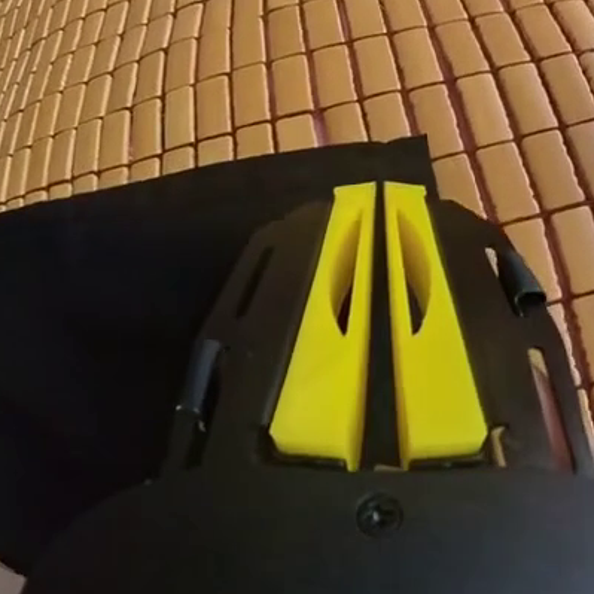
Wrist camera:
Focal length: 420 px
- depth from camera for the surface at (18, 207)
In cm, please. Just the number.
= 25.8
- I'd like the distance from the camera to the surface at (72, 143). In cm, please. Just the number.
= 25.7
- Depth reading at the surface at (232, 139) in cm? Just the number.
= 21.7
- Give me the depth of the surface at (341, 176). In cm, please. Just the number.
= 18.9
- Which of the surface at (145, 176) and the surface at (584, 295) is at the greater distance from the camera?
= surface at (145, 176)
